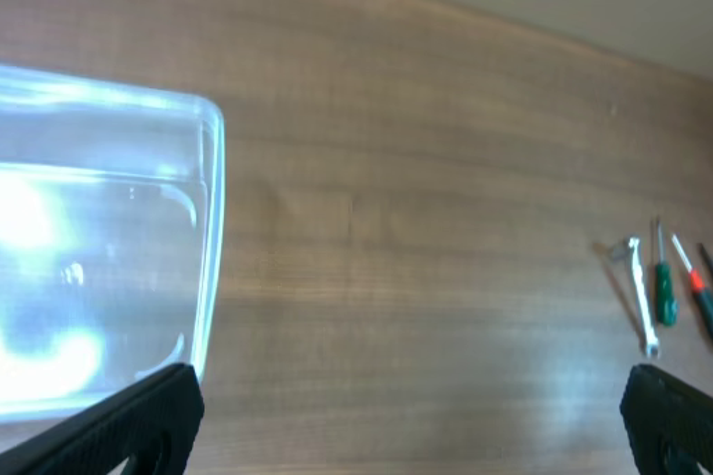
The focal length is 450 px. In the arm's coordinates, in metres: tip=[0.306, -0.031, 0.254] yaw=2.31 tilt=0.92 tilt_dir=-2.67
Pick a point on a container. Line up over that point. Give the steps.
Container: pixel (100, 152)
Going straight down, the gripper lands at: (291, 413)
Gap right in the picture ~ -0.169 m
Gap up in the picture ~ 0.184 m
Picture right, in the arm's axes = (cos(yaw), sin(yaw)) = (cos(2.31), sin(2.31)) = (-0.674, 0.739)
Picture up, in the arm's axes = (-sin(yaw), cos(yaw)) = (-0.739, -0.674)
Move = gap right * picture right + gap up * picture up = -0.169 * (-0.674, 0.739) + 0.184 * (-0.739, -0.674) = (-0.022, -0.249) m
New position = tip + move = (0.306, -0.031) + (-0.022, -0.249) = (0.284, -0.280) m
Length of the move = sqrt((-0.022)**2 + (-0.249)**2) = 0.250 m
Lined up before the move (within 0.02 m)? 0.250 >= 0.02, so no
